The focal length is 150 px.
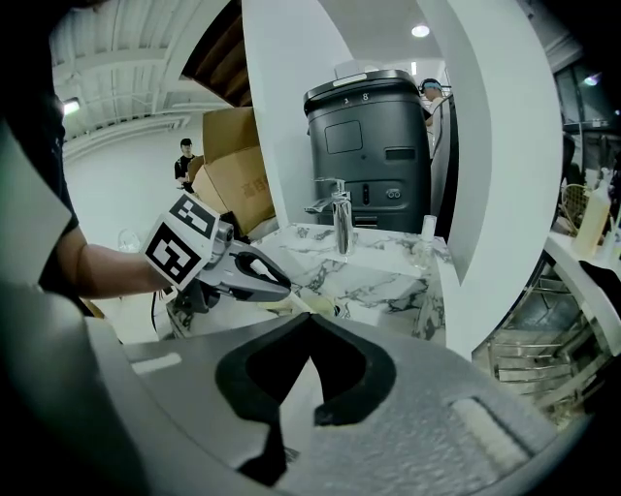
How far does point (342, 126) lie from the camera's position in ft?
1.604

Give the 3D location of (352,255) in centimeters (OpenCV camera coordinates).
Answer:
(9.7, 2.5, 33.7)

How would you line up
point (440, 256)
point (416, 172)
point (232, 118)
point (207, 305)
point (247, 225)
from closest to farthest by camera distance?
point (207, 305) → point (440, 256) → point (416, 172) → point (232, 118) → point (247, 225)

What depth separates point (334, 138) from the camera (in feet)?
1.732

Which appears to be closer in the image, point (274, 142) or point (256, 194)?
point (274, 142)

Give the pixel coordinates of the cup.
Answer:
(318,306)

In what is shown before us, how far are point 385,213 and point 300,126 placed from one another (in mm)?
712

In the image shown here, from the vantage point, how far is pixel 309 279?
41.8cm

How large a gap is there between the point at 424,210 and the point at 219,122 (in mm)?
992

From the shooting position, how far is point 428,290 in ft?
0.731

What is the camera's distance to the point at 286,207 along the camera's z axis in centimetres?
78.3

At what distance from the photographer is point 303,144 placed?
0.786 metres

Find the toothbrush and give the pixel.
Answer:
(300,302)

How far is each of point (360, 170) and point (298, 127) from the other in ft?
1.686

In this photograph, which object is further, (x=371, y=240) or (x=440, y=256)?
(x=371, y=240)

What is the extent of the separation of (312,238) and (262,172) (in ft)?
2.211

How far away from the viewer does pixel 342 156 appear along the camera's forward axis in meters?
0.551

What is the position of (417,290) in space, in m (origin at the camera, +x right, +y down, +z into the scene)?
(0.211, 0.090, 0.247)

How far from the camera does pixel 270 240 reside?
408mm
